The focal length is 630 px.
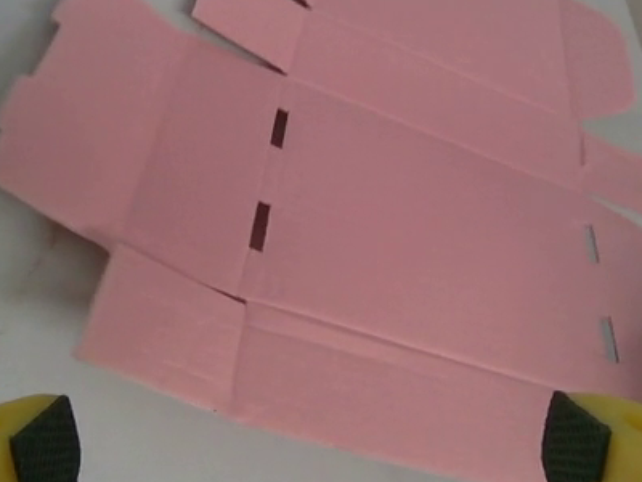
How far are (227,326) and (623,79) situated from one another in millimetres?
304

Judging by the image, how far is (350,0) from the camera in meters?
0.292

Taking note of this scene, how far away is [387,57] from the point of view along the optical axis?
0.286 m

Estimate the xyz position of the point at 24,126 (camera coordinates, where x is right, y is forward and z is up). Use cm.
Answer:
(-8.9, 18.4, 3.4)

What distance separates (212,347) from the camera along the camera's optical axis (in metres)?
0.192

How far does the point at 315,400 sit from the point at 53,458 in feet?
0.406

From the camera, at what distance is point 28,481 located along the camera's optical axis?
0.266 ft

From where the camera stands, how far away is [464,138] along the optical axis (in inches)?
11.29

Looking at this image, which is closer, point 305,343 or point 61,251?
point 61,251

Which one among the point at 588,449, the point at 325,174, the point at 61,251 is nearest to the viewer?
the point at 588,449

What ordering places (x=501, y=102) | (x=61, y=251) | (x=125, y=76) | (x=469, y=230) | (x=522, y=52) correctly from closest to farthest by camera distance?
1. (x=61, y=251)
2. (x=125, y=76)
3. (x=469, y=230)
4. (x=501, y=102)
5. (x=522, y=52)

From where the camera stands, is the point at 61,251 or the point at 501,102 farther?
the point at 501,102

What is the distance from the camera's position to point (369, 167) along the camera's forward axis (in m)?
0.252

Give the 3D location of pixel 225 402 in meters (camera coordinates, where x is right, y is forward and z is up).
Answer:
(-0.028, 0.188, -0.047)

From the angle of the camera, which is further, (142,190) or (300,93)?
(300,93)

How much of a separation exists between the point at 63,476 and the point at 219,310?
0.345ft

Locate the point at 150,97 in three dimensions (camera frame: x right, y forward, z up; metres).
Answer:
(-0.060, 0.216, 0.050)

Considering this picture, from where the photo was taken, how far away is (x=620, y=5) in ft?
1.875

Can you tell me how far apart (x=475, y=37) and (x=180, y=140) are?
18.2 centimetres

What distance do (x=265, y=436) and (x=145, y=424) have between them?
1.79 inches

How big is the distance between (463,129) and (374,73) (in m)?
0.049

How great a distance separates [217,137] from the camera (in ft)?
0.738

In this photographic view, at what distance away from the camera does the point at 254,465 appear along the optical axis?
0.217 meters
